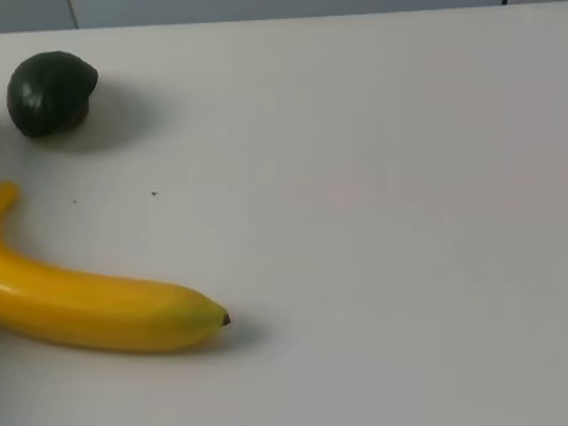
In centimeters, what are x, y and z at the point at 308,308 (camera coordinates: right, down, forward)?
(1.3, 5.1, 46.2)

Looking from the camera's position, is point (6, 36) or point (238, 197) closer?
point (238, 197)

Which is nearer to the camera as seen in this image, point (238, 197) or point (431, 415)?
point (431, 415)

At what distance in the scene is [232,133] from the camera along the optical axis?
0.562 m

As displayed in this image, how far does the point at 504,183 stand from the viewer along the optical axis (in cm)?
51.5

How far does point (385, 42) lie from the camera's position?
2.026ft

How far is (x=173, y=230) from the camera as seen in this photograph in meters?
0.507

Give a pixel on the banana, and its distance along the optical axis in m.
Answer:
[75, 302], 0.438 m

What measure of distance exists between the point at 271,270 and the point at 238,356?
5.8 centimetres

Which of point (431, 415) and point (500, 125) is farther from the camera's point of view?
point (500, 125)

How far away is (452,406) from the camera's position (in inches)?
16.32

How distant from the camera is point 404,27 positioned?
0.628 m

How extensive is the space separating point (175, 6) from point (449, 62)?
272 mm

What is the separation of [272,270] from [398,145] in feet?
0.410

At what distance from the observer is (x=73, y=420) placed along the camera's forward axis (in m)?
0.425

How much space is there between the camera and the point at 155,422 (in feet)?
1.382

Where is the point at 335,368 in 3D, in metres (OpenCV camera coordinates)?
(0.026, 0.078, 0.435)

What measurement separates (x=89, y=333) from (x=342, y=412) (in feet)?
0.431
